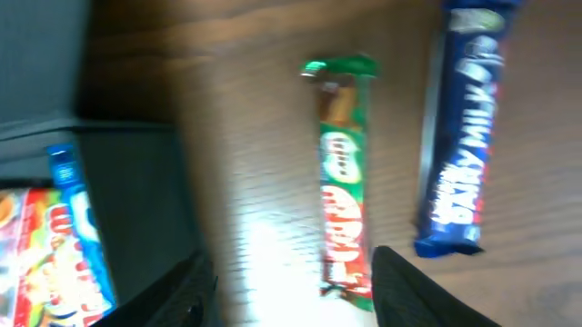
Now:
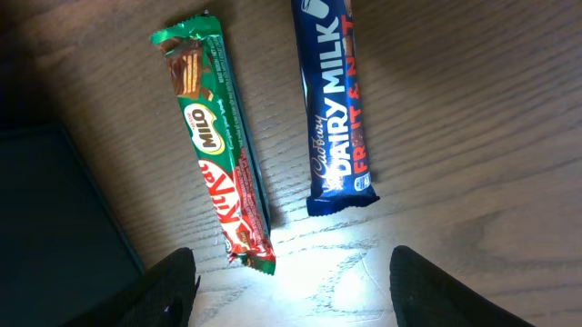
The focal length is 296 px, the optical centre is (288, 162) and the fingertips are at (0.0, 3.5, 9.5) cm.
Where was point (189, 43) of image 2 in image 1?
[343, 78]
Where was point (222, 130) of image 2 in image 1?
[361, 162]
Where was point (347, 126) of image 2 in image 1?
[479, 179]
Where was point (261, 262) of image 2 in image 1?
[356, 296]
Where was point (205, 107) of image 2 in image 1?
[350, 138]
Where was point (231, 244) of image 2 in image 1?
[334, 274]
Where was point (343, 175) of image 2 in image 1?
[459, 223]
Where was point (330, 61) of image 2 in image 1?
[475, 118]
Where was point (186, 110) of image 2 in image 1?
[326, 136]
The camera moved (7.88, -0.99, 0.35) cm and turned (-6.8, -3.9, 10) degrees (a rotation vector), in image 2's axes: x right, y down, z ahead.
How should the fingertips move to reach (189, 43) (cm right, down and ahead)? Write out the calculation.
Match in image 1: (343, 78)
Lens distortion: small
Without the rotation = (343, 78) rotated by (6.8, 3.9, -10) degrees = (347, 26)
Shift in x = 347 − 189 = 158 px
Pixels from centre = 347 − 288 = 59 px
Depth = (focal length × move right − pixels from centre × move ahead) / shift = (296 × 7.88 − 59 × 0.35) / 158 = (2332.48 − 20.65) / 158 = 2311.83 / 158 = 14.6 cm
Right of the camera = (x − centre x) × depth / focal length = (189 − 288) × 14.6 / 296 = -4.9 cm
Down from the camera = (y − centre y) × depth / focal length = (43 − 162) × 14.6 / 296 = -5.9 cm
From the fingertips = (right, down, depth) − fingertips = (-4.9, -5.9, 14.6) − (0.0, 3.5, 9.5) = (-4.9, -9.4, 5.1) cm
Between the fingers? no
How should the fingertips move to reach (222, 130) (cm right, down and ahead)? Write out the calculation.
Match in image 1: (361, 162)
Lens distortion: small
Without the rotation = (361, 162) rotated by (6.8, 3.9, -10) degrees = (379, 112)
Shift in x = 379 − 222 = 157 px
Pixels from centre = 379 − 288 = 91 px
Depth = (focal length × move right − pixels from centre × move ahead) / shift = (296 × 7.88 − 91 × 0.35) / 157 = (2332.48 − 31.85) / 157 = 2300.63 / 157 = 14.7 cm
Right of the camera = (x − centre x) × depth / focal length = (222 − 288) × 14.7 / 296 = -3.3 cm
Down from the camera = (y − centre y) × depth / focal length = (130 − 162) × 14.7 / 296 = -1.6 cm
From the fingertips = (right, down, depth) − fingertips = (-3.3, -1.6, 14.7) − (0.0, 3.5, 9.5) = (-3.3, -5.1, 5.2) cm
Between the fingers? no
